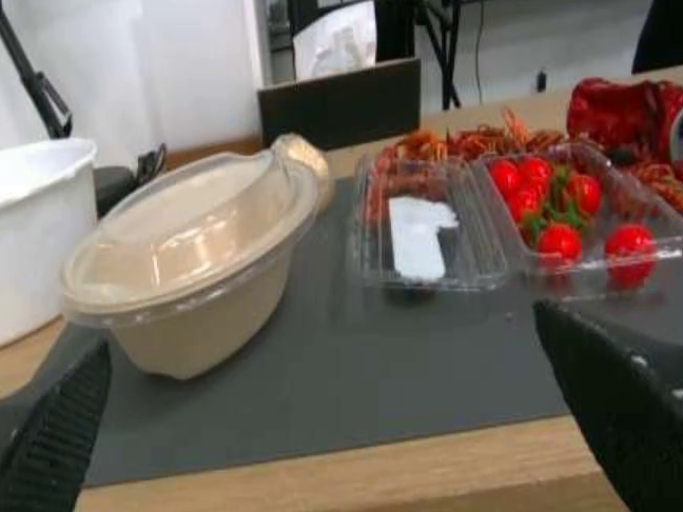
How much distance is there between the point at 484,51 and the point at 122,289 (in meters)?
2.914

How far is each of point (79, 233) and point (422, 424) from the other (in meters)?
0.322

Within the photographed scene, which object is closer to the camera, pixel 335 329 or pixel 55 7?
pixel 335 329

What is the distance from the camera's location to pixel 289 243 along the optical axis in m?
0.305

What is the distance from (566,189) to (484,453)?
22.7cm

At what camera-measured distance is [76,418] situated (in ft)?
0.312

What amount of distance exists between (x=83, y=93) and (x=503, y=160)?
632mm

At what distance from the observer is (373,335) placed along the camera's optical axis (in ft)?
1.084

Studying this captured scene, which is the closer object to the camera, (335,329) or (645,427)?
(645,427)

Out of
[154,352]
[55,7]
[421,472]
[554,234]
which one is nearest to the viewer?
[421,472]

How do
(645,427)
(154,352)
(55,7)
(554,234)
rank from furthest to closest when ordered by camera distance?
(55,7) > (554,234) > (154,352) > (645,427)

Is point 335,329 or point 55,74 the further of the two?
point 55,74

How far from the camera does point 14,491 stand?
2.89 inches

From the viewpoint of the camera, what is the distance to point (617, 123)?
527 mm

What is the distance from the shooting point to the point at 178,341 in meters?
0.285

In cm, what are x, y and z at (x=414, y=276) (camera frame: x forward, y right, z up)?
(34.1, 4.6, -1.0)

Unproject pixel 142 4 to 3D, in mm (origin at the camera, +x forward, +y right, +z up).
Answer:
(729, -290, 275)

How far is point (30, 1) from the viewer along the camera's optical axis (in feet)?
2.391

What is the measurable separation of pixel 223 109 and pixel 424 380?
579 millimetres

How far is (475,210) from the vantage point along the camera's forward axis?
41.5cm

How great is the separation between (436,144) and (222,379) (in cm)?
32.5

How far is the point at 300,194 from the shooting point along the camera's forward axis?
1.131 ft

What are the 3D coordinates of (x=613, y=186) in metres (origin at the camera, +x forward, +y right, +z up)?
(0.405, 0.198, 0.037)
